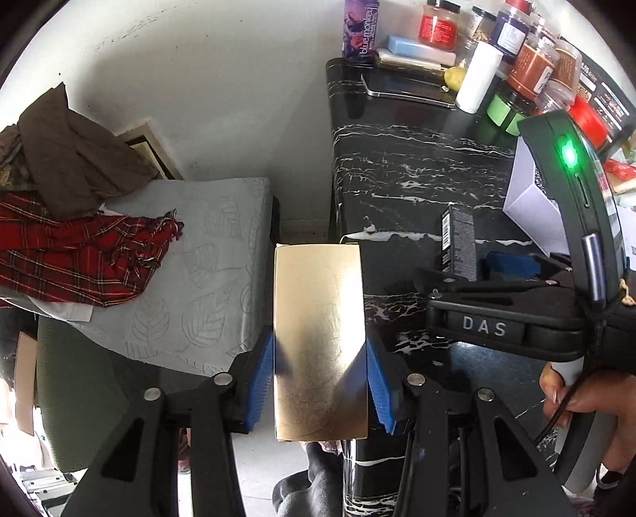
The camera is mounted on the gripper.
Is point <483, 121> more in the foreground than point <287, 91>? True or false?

true

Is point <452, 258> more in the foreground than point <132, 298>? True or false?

true

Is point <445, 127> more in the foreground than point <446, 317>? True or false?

false

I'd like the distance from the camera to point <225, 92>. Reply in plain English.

It's about 39.7 centimeters away.

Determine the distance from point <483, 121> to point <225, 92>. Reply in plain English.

I get 50.2 centimeters.

